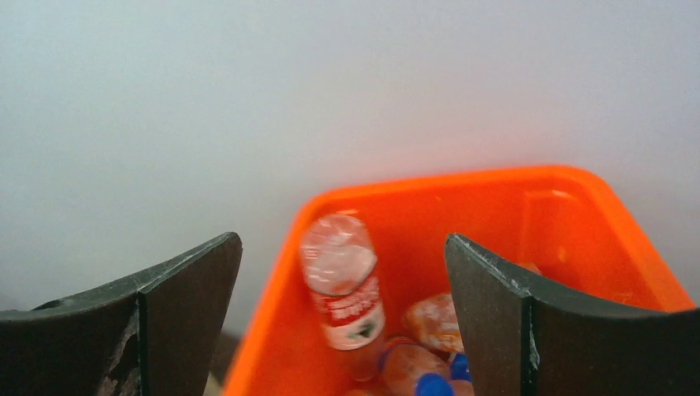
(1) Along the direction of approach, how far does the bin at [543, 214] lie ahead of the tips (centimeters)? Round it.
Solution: Estimated 14 cm.
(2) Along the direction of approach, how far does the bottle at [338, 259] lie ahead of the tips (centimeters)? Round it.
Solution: Estimated 9 cm.
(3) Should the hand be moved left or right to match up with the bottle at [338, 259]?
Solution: For the bottle at [338, 259], it's left.
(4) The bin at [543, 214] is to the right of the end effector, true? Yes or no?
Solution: yes
